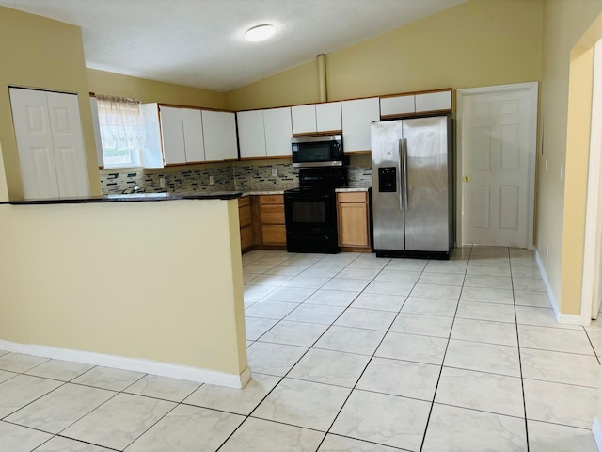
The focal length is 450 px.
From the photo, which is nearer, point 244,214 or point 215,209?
point 215,209

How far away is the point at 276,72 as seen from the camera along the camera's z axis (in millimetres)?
6234

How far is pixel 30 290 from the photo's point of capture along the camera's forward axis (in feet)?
9.89

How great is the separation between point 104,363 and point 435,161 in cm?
375

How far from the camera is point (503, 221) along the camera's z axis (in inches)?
216

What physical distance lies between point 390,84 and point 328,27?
1.14 meters

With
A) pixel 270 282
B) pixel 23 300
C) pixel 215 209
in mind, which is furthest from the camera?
pixel 270 282

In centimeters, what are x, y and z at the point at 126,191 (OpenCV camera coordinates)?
(-194, -38, 497)

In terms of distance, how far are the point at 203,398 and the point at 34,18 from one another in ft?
9.72

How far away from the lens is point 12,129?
10.3 ft

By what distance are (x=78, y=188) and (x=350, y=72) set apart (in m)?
3.72

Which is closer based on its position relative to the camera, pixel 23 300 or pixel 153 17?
pixel 23 300

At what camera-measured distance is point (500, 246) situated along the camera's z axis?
5527 mm

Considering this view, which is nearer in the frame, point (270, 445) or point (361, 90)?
point (270, 445)

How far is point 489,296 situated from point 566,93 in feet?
5.46

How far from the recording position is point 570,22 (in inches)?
114

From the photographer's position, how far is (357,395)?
233 centimetres

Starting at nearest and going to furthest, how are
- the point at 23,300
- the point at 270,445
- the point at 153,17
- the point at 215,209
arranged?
the point at 270,445, the point at 215,209, the point at 23,300, the point at 153,17

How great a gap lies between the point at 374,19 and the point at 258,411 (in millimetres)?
4395

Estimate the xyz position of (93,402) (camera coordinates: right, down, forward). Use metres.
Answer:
(-1.12, 0.95, 2.40)

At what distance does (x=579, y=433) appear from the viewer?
6.29 ft

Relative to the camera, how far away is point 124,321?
8.94 feet

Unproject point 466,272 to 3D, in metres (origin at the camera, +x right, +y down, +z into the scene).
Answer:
(1.66, 0.47, 4.48)
